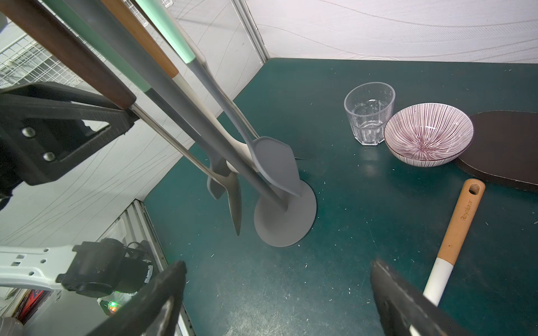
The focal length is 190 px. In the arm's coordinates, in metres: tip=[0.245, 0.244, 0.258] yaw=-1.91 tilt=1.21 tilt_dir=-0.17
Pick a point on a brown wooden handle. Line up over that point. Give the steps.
Brown wooden handle: pixel (98, 77)
Where the gripper would land: (346, 314)
Error right in the image ≈ -0.121 m
Error up in the image ≈ 0.124 m
Image right, in the arm's axes = (cos(yaw), sin(yaw)) = (cos(-1.91), sin(-1.91)) = (-0.333, -0.943)
Image up, in the arm's axes = (-sin(yaw), cos(yaw)) = (0.943, -0.333)
Move = error right × image right + error up × image up = -0.121 × (-0.333, -0.943) + 0.124 × (0.943, -0.333) = (0.157, 0.073) m
Target = tip + move = (0.245, 0.244) + (0.157, 0.073) = (0.402, 0.317) m
Length of the move = √(0.157² + 0.073²) = 0.173 m
Lined up to begin with (within 0.02 m)? 0.173 ≥ 0.02, so no
